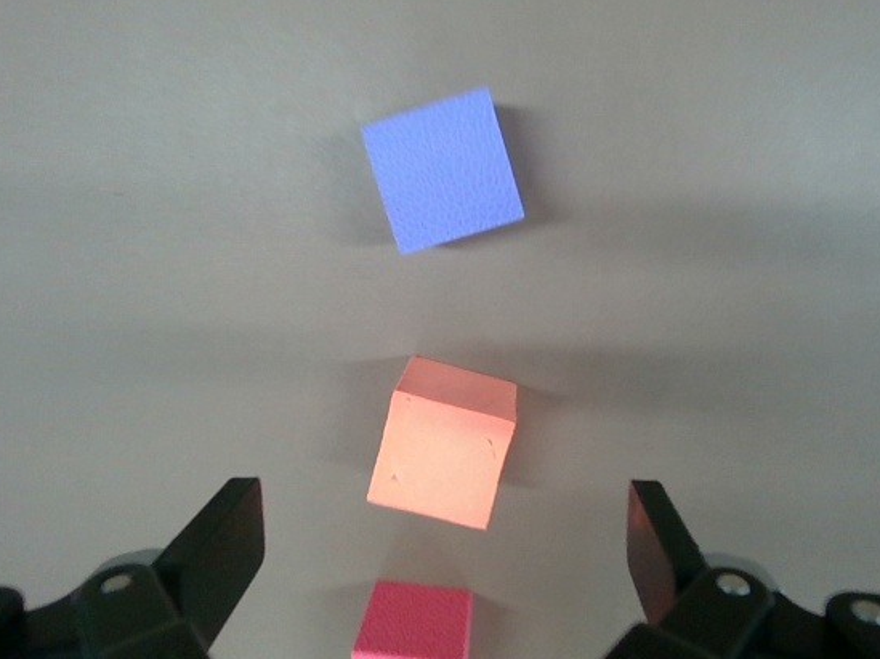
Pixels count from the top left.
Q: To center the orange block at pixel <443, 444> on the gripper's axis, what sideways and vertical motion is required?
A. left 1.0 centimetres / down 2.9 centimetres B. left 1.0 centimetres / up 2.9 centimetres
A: A. left 1.0 centimetres / down 2.9 centimetres
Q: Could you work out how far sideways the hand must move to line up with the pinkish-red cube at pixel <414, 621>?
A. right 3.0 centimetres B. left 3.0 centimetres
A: B. left 3.0 centimetres
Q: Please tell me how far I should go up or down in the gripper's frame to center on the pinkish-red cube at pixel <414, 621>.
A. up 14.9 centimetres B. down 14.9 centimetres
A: B. down 14.9 centimetres
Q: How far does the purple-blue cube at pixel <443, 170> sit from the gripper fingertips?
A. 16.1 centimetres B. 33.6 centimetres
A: A. 16.1 centimetres
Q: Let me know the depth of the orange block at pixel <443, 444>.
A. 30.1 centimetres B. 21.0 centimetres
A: A. 30.1 centimetres
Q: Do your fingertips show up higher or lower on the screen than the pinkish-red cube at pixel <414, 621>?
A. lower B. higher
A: B. higher
